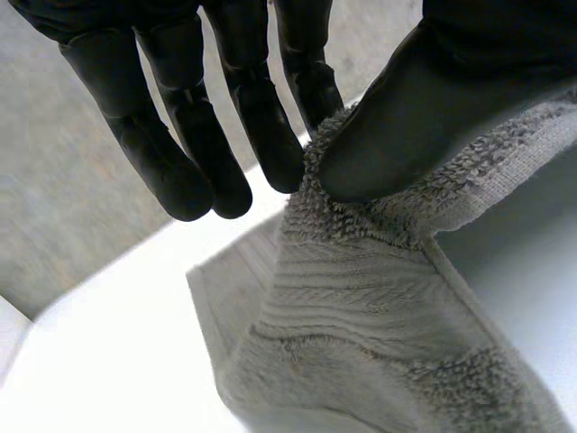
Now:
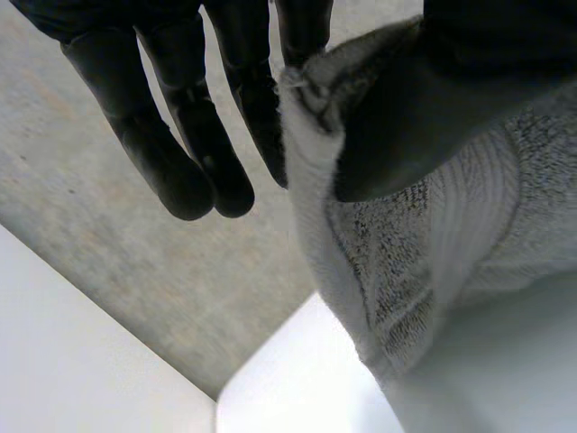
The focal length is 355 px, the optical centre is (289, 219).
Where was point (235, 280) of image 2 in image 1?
[81, 190]
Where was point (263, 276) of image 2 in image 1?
[116, 193]
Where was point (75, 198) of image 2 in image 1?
out of view
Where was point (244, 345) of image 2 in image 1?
[81, 266]
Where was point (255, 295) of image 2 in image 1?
[103, 212]
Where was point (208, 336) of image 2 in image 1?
[36, 248]
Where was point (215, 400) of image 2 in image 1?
[30, 319]
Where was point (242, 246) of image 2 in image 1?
[96, 154]
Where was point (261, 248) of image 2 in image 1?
[118, 161]
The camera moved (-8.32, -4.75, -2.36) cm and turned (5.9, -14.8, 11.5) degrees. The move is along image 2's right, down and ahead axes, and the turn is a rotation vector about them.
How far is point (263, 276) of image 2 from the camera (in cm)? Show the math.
Same point in image 1: (116, 193)
Lens distortion: small
With the camera's turn undone = (116, 193) rotated by (-5.9, 14.8, -11.5) degrees = (220, 254)
Parallax in x = 220 - 263 = -43 px
Pixels from centre = 220 - 289 = -69 px
Depth = (focal length * move right - pixels from centre * move ahead) / parallax = (355 * (-8.32) - (-69) * (-2.36)) / (-43) = (-2953.6 - 162.84) / (-43) = -3116.44 / (-43) = 72.5 cm
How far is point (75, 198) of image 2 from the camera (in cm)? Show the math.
Same point in image 1: out of view, so can't triangulate
Estimated depth ≈ 63.0 cm
